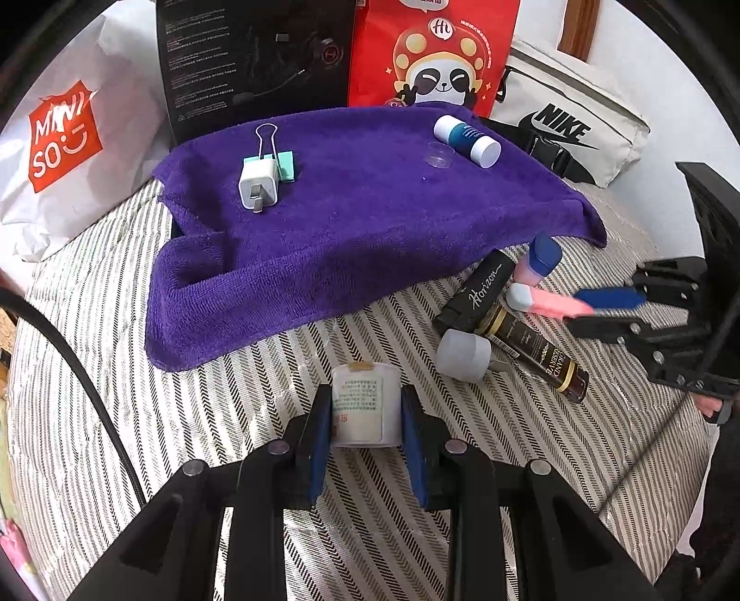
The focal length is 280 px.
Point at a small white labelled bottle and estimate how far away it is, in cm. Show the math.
Location: (364, 407)
Edge pixels: (332, 404), (401, 404)
Size in pixels = 401 - 332 = 69 px
Real size ≈ 2.5 cm
Depth = focal length * real size / size in pixels = 280 * 2.5 / 69 = 10.1 cm
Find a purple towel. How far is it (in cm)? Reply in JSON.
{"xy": [361, 222], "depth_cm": 18.2}
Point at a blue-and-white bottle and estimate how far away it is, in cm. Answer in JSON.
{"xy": [467, 141], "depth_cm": 24.0}
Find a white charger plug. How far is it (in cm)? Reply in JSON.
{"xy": [258, 188], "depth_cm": 16.9}
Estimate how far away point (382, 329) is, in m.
0.15
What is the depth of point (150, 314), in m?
0.12
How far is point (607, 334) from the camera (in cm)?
13.2
